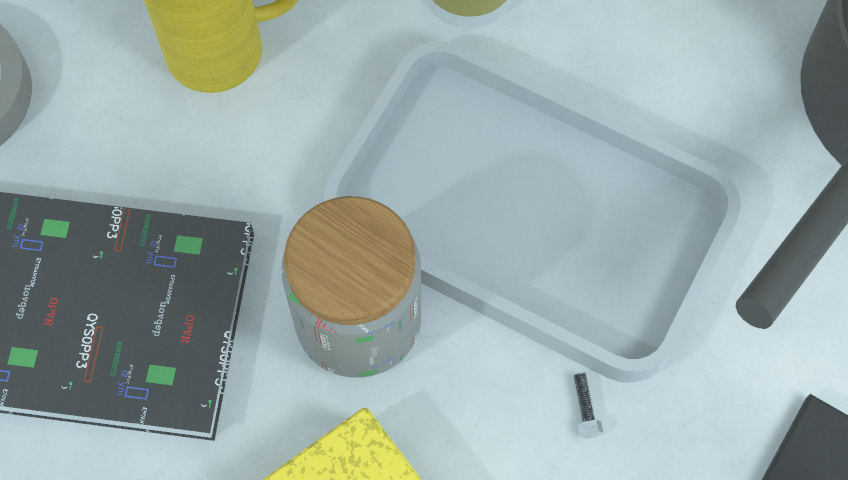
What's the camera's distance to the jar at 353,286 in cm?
Around 74 cm
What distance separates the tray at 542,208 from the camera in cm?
Around 87 cm
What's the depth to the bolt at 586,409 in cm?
Around 81 cm
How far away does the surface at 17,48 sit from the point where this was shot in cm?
Around 89 cm
